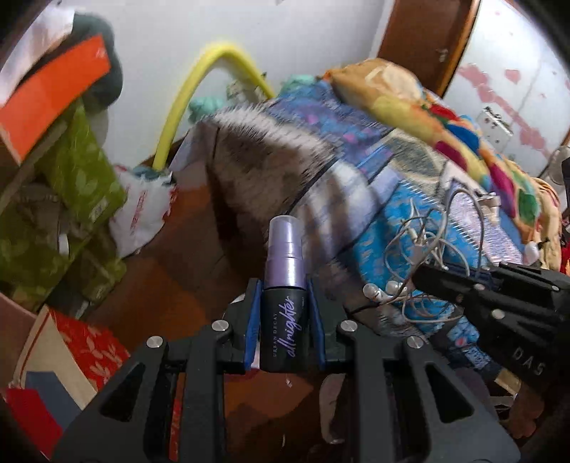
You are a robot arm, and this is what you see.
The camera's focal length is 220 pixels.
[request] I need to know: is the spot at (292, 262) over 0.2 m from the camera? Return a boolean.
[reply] false
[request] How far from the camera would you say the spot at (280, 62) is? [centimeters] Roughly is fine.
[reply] about 115 cm
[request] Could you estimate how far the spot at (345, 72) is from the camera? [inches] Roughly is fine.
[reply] about 25 in
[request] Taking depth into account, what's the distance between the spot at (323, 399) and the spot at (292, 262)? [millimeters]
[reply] about 631 mm
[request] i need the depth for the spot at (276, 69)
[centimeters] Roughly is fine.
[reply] about 118 cm
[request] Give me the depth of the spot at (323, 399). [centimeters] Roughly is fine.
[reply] about 50 cm
